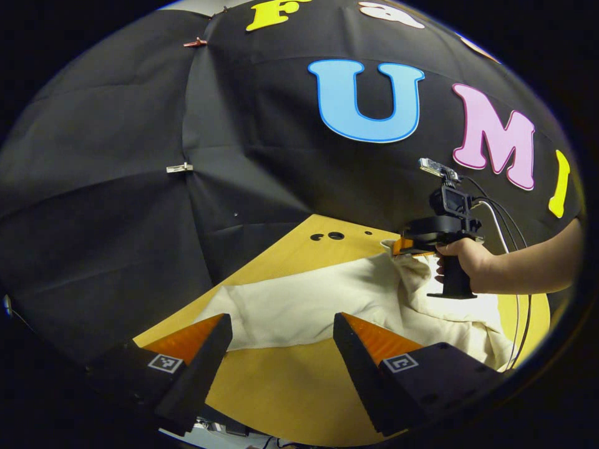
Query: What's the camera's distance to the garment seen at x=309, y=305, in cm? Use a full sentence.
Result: In camera coordinates, the garment seen at x=309, y=305 has a depth of 34.5 cm.
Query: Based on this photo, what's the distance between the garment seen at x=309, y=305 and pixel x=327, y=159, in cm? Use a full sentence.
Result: As the crow flies, the garment seen at x=309, y=305 to pixel x=327, y=159 is 48.3 cm.
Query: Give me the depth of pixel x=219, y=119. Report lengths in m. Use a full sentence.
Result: The distance between the lens and pixel x=219, y=119 is 0.590 m.
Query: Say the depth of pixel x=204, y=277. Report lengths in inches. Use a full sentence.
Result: In this image, the depth of pixel x=204, y=277 is roughly 27.5 in.
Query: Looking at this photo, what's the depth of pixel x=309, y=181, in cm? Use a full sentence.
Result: The z-distance from the camera to pixel x=309, y=181 is 67.4 cm.
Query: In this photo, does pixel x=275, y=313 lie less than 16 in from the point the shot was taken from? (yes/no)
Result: yes
